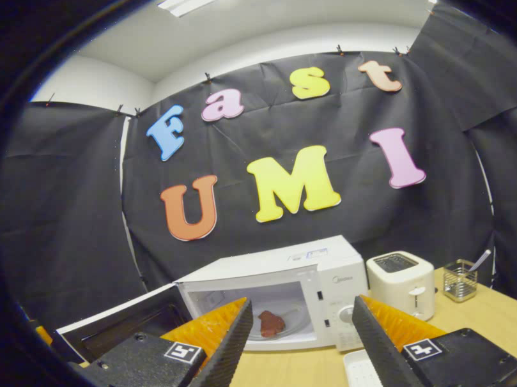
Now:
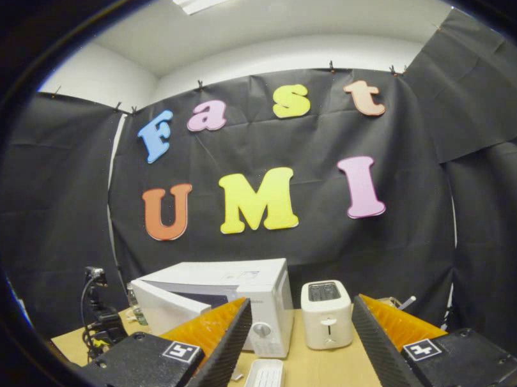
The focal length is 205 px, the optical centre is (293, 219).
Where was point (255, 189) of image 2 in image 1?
[289, 171]
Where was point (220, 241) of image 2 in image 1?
[257, 232]
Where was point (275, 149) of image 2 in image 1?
[301, 129]
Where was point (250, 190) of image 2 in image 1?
[283, 172]
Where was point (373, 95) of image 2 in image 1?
[387, 73]
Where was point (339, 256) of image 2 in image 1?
[388, 229]
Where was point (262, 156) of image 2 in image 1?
[290, 137]
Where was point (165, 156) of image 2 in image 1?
[181, 151]
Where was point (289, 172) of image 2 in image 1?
[322, 149]
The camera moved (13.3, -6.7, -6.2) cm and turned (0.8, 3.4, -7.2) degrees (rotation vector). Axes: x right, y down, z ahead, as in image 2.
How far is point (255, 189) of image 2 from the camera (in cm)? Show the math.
Same point in image 1: (289, 171)
Lens distortion: too large to triangulate
Depth: about 90.1 cm
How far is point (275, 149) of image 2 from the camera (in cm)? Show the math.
Same point in image 1: (301, 129)
Lens distortion: too large to triangulate
Depth: about 90.5 cm
